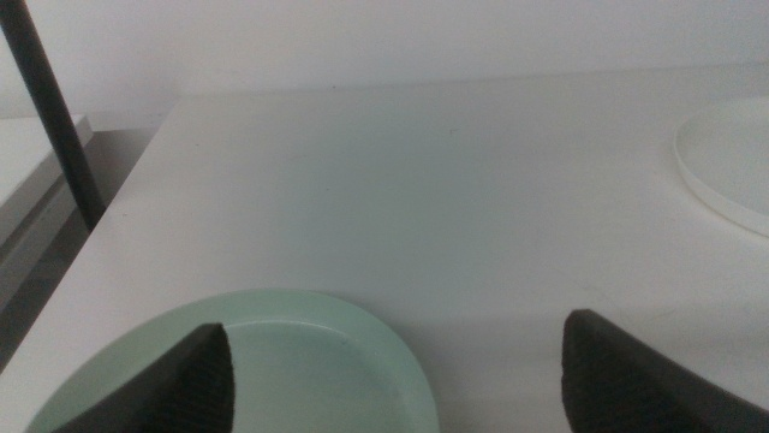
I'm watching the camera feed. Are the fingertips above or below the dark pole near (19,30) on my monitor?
below
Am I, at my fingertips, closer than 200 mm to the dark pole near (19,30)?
no
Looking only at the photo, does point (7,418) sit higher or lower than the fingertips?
lower
